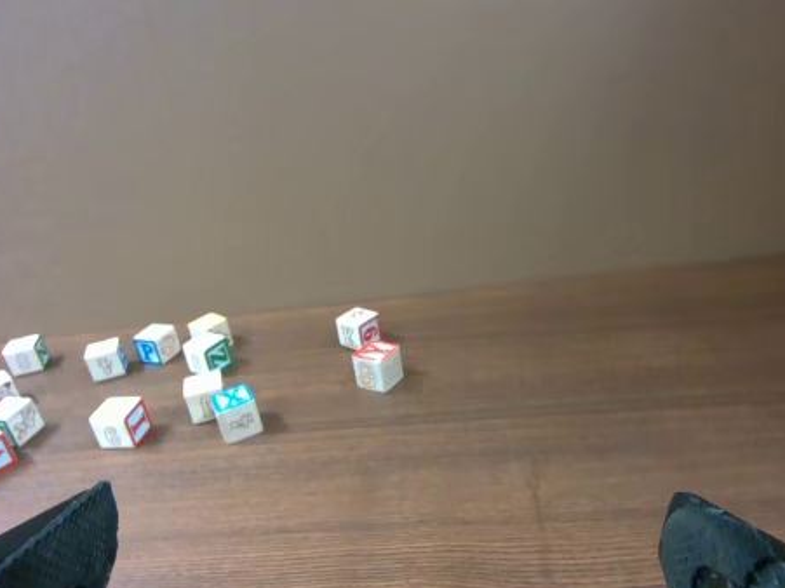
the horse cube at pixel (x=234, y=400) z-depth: 426 mm
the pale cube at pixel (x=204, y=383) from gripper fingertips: 397 mm
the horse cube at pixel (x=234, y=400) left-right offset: left: 119 mm
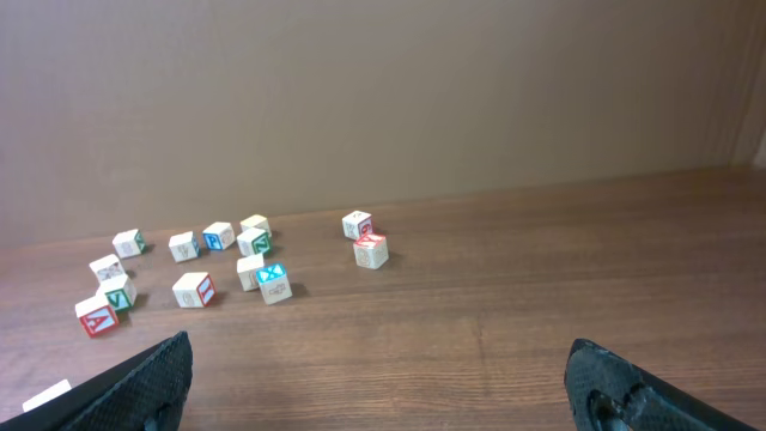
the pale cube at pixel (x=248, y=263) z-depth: 461 mm
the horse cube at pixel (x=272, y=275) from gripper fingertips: 353 mm
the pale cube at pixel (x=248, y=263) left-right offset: left: 158 mm
